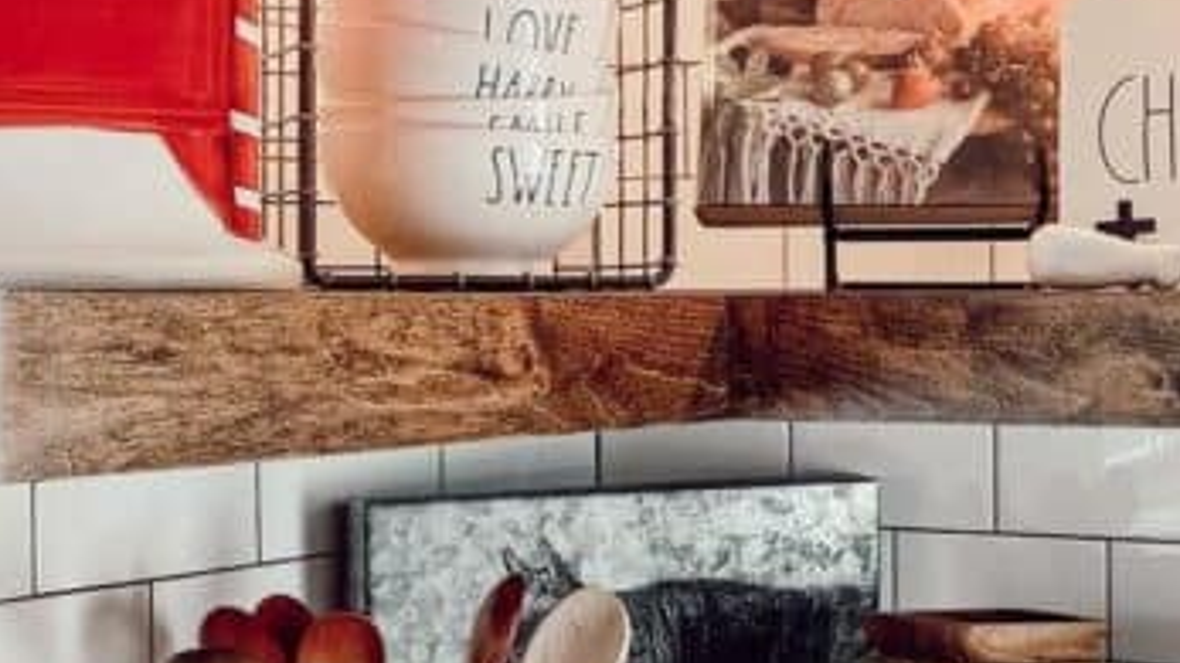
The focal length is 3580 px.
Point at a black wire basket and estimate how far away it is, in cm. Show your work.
Position in the image: (634, 56)
Edge pixels: (263, 11), (678, 137)
Span in the image = sqrt((678 - 263)^2 + (137 - 11)^2) = 434 px
Physical span: about 23.6 cm
Distance = focal length * physical span / span in the image = 3580 * 23.6 / 434 = 194.7 cm
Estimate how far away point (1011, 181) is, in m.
1.906
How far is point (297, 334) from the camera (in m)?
1.482
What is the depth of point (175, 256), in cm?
149.5
